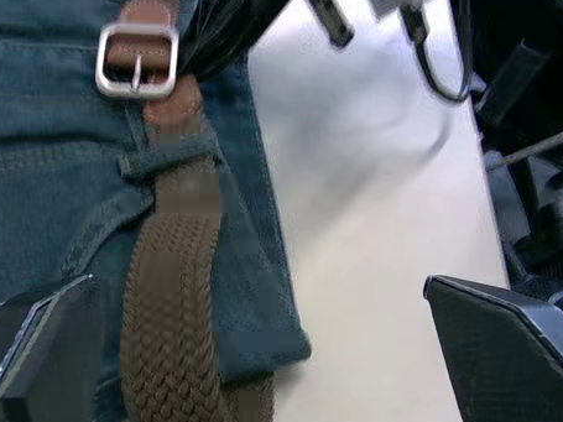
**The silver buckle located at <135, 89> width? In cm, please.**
I'd say 3.9 centimeters.

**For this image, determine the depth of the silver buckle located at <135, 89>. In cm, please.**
23.9 centimeters from the camera.

